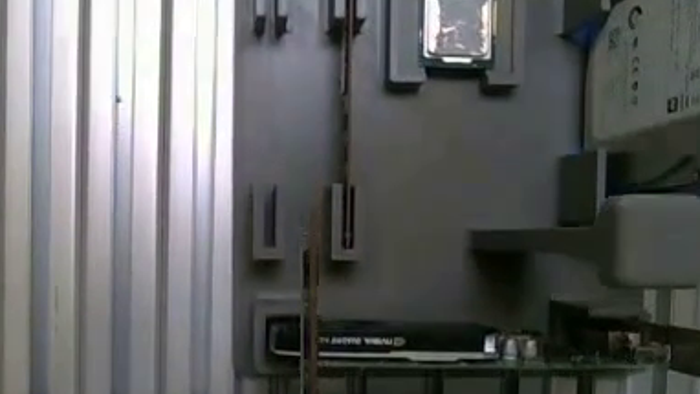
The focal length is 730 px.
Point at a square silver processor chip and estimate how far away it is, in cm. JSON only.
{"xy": [459, 15], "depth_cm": 33.7}
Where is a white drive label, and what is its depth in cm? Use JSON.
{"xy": [682, 50], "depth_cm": 27.9}
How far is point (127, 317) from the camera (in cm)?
35.7
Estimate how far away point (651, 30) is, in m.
0.30
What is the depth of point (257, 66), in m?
0.35
